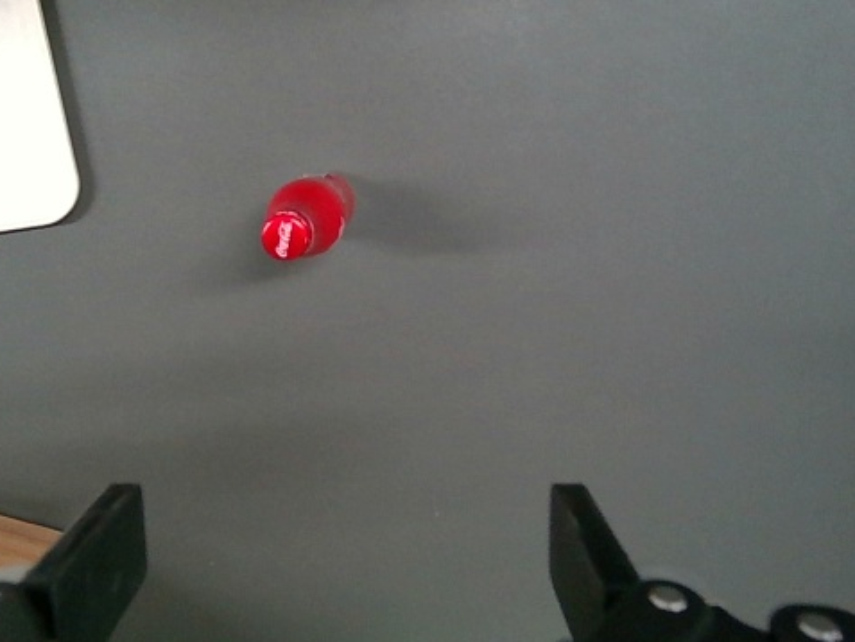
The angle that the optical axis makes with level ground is 74°.
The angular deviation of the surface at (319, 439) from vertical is 90°.
